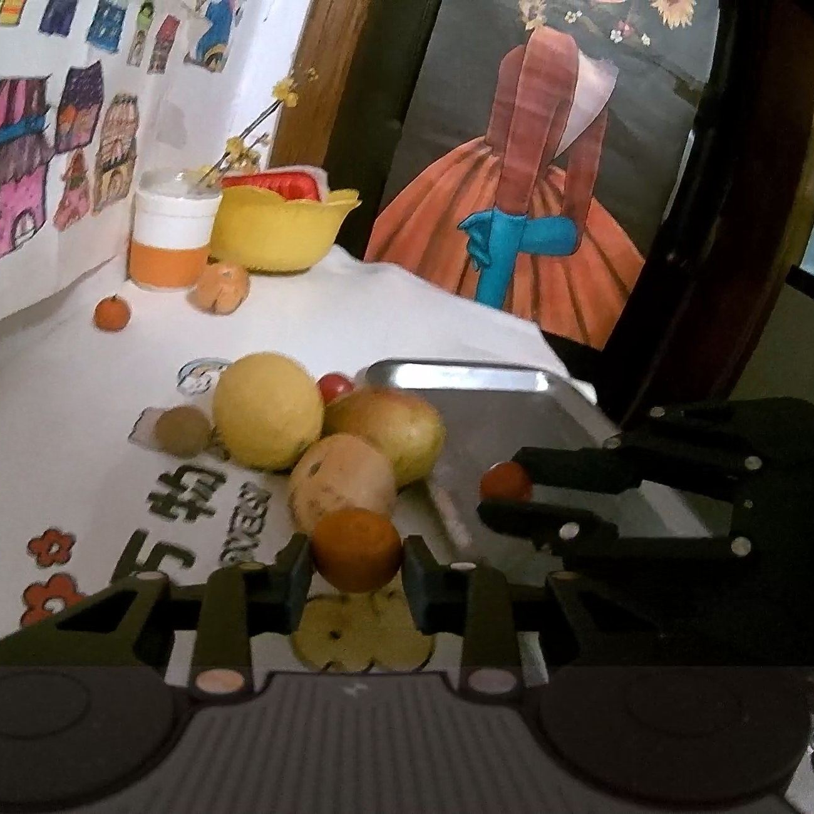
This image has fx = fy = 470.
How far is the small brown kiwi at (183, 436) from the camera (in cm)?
23.5
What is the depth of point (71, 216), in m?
0.254
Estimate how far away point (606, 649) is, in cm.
6.2
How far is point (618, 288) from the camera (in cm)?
87.5
